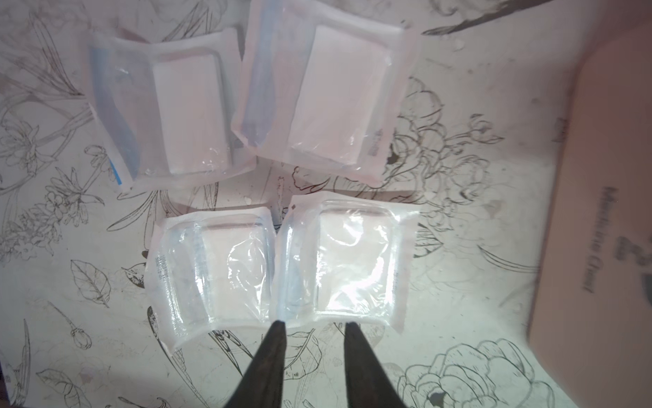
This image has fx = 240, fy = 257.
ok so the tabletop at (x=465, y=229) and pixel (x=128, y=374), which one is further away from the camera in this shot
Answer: Pixel (x=128, y=374) is deeper.
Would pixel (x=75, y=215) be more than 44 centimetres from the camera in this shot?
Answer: nope
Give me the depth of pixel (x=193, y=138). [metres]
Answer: The depth is 0.169 metres.
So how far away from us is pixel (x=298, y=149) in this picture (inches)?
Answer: It's 6.5 inches away.
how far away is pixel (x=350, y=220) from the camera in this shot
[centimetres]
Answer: Roughly 17.1 centimetres.
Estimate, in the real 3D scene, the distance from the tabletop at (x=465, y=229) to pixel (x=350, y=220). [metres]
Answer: roughly 0.082 metres
